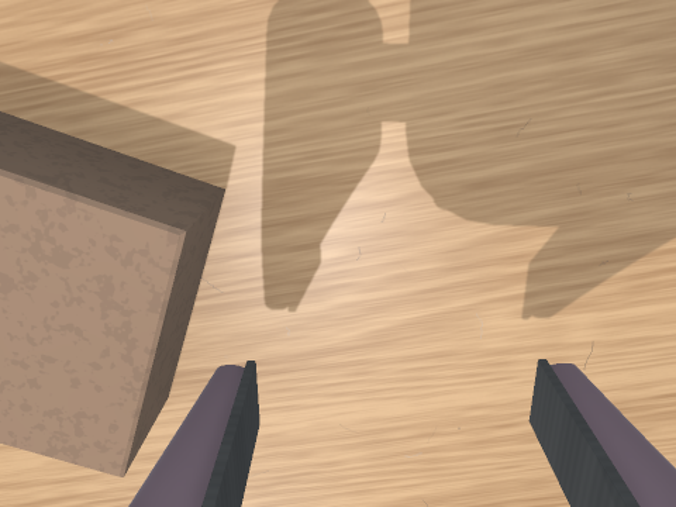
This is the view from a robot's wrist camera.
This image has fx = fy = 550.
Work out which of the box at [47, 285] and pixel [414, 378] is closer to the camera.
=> The box at [47, 285].
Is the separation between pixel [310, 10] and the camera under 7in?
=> Yes.
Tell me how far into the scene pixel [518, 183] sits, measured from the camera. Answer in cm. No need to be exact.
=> About 12cm.
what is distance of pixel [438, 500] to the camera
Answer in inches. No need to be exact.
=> About 6in.
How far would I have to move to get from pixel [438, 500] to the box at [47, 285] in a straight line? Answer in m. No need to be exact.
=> About 0.12m.
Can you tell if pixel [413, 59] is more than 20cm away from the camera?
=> No.
